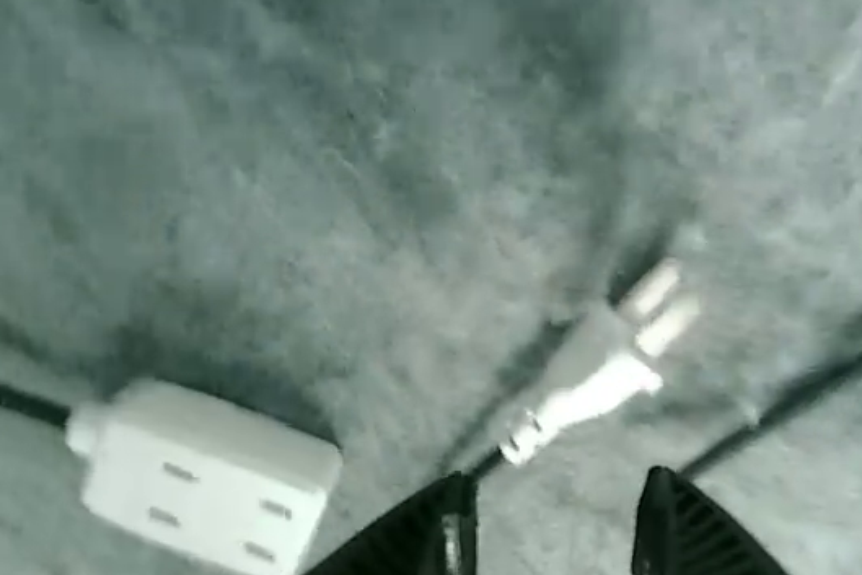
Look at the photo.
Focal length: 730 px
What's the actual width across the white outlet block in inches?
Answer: 1.3
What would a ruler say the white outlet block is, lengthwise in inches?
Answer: 2.3
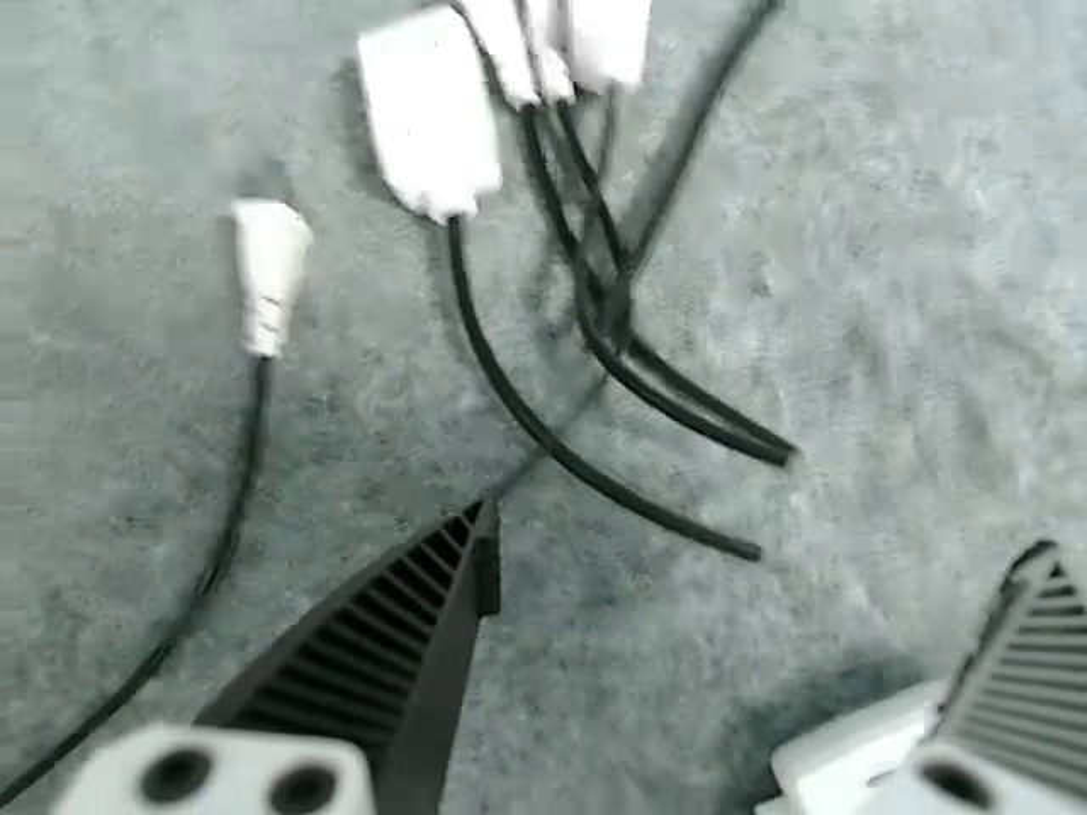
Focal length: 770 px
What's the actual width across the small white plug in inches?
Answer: 0.7
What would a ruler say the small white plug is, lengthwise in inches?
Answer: 1.4
